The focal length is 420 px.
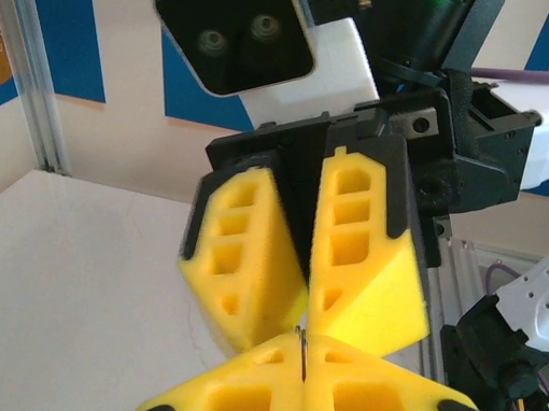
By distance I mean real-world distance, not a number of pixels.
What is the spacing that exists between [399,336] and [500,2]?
180 mm

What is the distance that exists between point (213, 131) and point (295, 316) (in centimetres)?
64.1

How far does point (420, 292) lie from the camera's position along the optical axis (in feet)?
0.36

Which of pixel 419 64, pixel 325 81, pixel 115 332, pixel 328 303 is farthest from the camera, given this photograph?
pixel 115 332

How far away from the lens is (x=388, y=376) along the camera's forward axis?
0.07 m

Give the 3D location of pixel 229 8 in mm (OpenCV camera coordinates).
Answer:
(-13, -60, 128)

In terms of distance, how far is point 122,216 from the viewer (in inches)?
28.33

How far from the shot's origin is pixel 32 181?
77.3cm

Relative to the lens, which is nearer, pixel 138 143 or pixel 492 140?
pixel 492 140

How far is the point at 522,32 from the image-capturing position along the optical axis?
21.48 inches

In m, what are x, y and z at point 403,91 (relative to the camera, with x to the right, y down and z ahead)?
(0.064, -0.057, 0.206)

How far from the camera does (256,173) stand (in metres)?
0.14

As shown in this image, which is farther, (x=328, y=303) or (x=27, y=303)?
(x=27, y=303)

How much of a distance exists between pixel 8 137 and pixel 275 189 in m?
0.77

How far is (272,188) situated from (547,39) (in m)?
0.59

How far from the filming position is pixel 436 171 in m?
0.16

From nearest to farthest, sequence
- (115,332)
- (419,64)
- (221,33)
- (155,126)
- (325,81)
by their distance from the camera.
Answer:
(221,33)
(325,81)
(419,64)
(115,332)
(155,126)

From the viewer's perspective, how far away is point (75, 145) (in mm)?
833

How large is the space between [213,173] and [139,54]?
0.62m

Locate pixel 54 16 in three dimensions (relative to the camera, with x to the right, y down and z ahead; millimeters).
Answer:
(-353, -304, 692)

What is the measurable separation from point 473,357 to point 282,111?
1.315 feet

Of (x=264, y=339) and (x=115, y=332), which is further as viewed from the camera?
(x=115, y=332)

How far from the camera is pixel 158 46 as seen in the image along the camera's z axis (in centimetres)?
68.1
